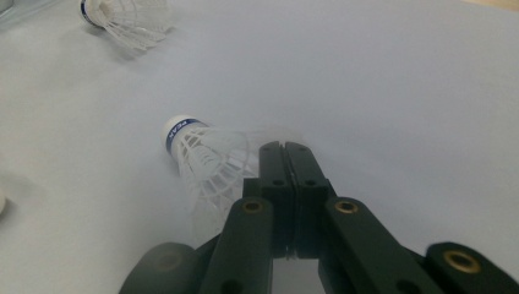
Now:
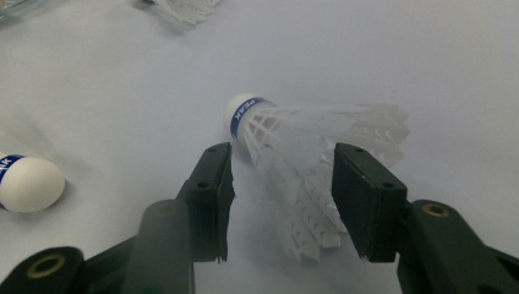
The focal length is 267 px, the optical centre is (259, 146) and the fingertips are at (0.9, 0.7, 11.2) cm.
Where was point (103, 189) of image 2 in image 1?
[45, 206]
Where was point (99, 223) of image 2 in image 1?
[39, 238]
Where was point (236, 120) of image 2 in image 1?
[170, 139]
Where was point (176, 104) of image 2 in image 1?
[122, 125]
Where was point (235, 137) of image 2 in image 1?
[170, 154]
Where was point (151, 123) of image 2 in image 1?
[97, 142]
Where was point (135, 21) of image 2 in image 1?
[87, 46]
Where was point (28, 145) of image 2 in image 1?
out of view
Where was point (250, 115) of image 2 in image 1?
[182, 135]
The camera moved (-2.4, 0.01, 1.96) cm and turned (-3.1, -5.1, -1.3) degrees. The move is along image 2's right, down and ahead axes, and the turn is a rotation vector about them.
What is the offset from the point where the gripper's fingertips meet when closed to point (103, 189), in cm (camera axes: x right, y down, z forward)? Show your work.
Match in image 1: (45, 206)
Lens distortion: small
Without the rotation = (45, 206) rotated by (3.1, 5.1, 1.3) degrees = (82, 183)
Shift in x = 82 - 103 = -21 px
Pixels from centre = 82 - 259 = -177 px
Depth = (focal length · move right - pixels from centre · move ahead) / shift = (267 · (-2.4) - (-177) · 1.96) / (-21) = (-640.8 - (-346.92)) / (-21) = -293.88 / (-21) = 14.0 cm
Right of the camera = (x - centre x) · depth / focal length = (103 - 259) · 14.0 / 267 = -8.2 cm
Down from the camera = (y - centre y) · depth / focal length = (189 - 146) · 14.0 / 267 = 2.3 cm
Offset = (right, down, depth) - fingertips = (-8.2, 2.3, 14.0) - (0.9, 0.7, 11.2) = (-9.1, 1.6, 2.8) cm
Between the fingers? no
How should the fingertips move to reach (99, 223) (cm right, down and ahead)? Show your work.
Match in image 1: (39, 238)
Lens distortion: small
Without the rotation = (39, 238) rotated by (3.1, 5.1, 1.3) degrees = (78, 212)
Shift in x = 78 - 99 = -21 px
Pixels from centre = 78 - 259 = -181 px
Depth = (focal length · move right - pixels from centre · move ahead) / shift = (267 · (-2.4) - (-181) · 1.96) / (-21) = (-640.8 - (-354.76)) / (-21) = -286.04 / (-21) = 13.6 cm
Right of the camera = (x - centre x) · depth / focal length = (99 - 259) · 13.6 / 267 = -8.1 cm
Down from the camera = (y - centre y) · depth / focal length = (223 - 146) · 13.6 / 267 = 3.9 cm
Offset = (right, down, depth) - fingertips = (-8.1, 3.9, 13.6) - (0.9, 0.7, 11.2) = (-9.0, 3.2, 2.4) cm
Between the fingers? no
